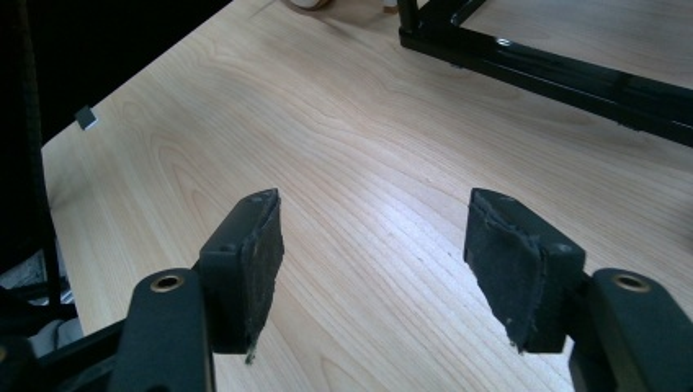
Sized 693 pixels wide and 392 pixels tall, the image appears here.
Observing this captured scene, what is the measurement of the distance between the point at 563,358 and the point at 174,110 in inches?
15.95

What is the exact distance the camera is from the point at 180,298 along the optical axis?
2.51 inches

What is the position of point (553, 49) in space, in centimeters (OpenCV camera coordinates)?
(15.9, -11.2, 26.9)

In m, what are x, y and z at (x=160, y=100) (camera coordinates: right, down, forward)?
(-0.214, -0.110, 0.410)

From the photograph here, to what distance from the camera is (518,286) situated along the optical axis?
0.250 ft

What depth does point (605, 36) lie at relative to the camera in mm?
260

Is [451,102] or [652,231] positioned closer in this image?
[652,231]

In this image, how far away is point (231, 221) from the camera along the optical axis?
0.265 ft

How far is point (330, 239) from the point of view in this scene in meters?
0.241

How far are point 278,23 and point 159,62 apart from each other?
0.565 feet

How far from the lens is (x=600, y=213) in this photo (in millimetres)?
197

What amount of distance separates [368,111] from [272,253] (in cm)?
22.7

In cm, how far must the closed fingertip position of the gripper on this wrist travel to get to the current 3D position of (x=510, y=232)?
4.4

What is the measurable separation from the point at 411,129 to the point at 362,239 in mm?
95

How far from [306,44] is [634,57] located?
0.283m

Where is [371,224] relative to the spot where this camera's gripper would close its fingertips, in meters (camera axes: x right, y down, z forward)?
(0.009, 0.013, 0.125)

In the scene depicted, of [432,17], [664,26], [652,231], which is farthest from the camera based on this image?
[432,17]

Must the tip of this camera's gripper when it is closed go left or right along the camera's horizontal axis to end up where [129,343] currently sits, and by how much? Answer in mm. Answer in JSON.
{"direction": "left", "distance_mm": 42}

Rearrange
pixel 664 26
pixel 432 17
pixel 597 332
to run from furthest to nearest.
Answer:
pixel 432 17, pixel 664 26, pixel 597 332

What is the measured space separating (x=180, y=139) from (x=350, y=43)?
0.643 ft

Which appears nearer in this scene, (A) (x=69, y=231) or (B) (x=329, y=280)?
(B) (x=329, y=280)

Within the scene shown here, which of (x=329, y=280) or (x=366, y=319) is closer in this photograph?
(x=366, y=319)

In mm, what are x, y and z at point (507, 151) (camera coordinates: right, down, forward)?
(108, -30, 235)

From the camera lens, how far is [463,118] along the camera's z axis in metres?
0.261

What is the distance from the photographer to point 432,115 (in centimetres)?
27.2

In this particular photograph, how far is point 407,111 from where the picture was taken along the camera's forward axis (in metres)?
0.281

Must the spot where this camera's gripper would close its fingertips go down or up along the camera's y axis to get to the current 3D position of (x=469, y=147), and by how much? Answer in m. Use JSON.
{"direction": "up", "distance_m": 0.040}
